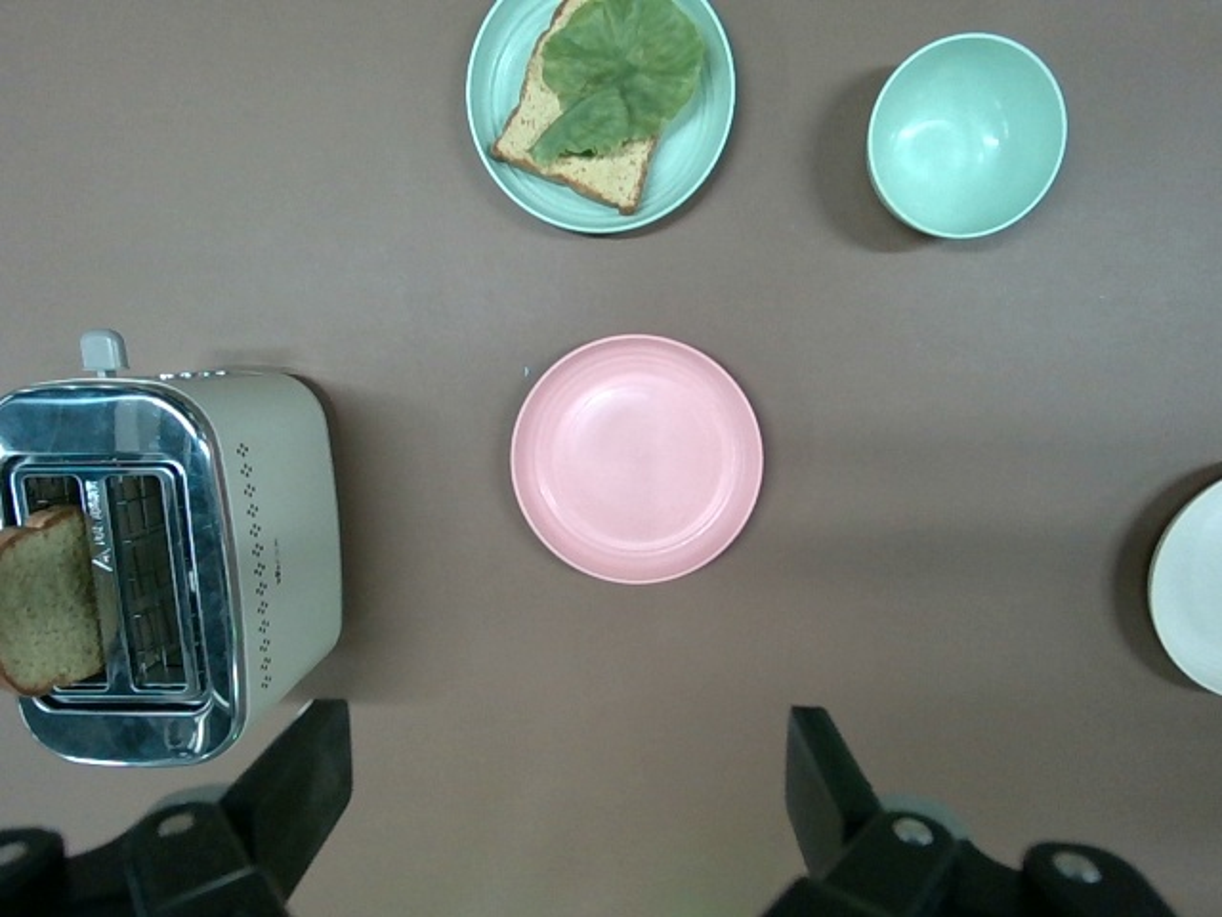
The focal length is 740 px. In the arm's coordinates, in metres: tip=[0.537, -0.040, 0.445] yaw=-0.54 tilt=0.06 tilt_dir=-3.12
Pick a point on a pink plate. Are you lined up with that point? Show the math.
Pink plate: at (638, 449)
Where the gripper would land: (631, 477)
Gap right in the picture ≈ 0.006 m
Gap up in the picture ≈ 0.022 m
Picture right, in the arm's axes = (cos(yaw), sin(yaw)) = (cos(-0.54), sin(-0.54)) = (0.858, -0.514)
Picture up, in the arm's axes = (-sin(yaw), cos(yaw)) = (0.514, 0.858)
Move = gap right · picture right + gap up · picture up = 0.006 · (0.858, -0.514) + 0.022 · (0.514, 0.858) = (0.016, 0.016) m
New position = tip + move = (0.537, -0.040) + (0.016, 0.016) = (0.553, -0.024) m
Distance to move = √(0.016² + 0.016²) = 0.023 m
Lined up (within 0.02 m)? 0.023 ≥ 0.02, so no
